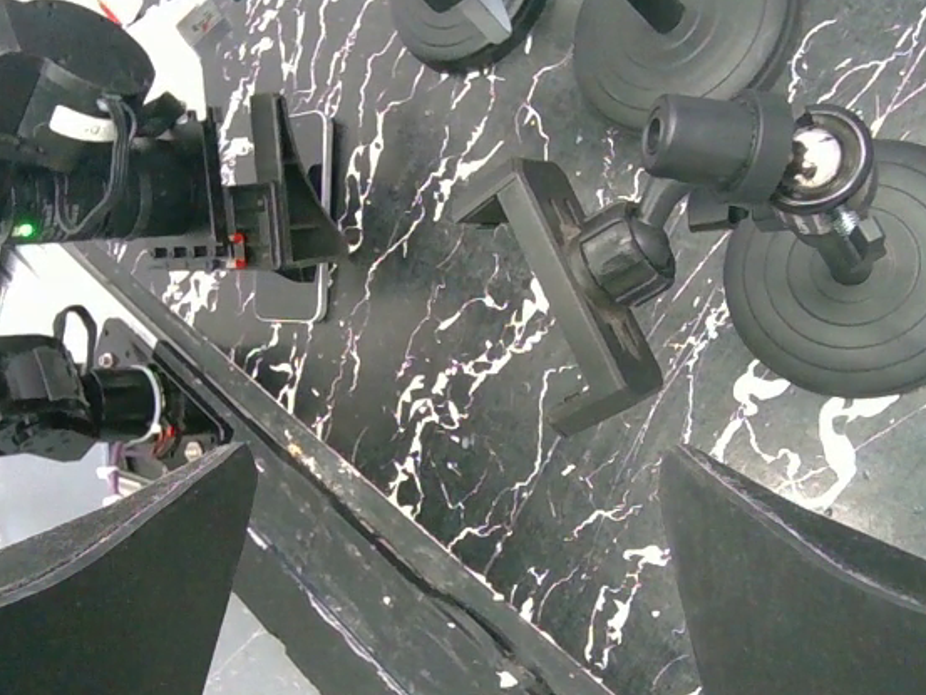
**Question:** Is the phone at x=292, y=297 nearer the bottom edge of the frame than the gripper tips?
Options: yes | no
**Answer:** no

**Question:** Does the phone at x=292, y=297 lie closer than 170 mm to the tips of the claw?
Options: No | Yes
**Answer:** No

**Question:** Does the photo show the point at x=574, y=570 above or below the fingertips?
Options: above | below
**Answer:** below

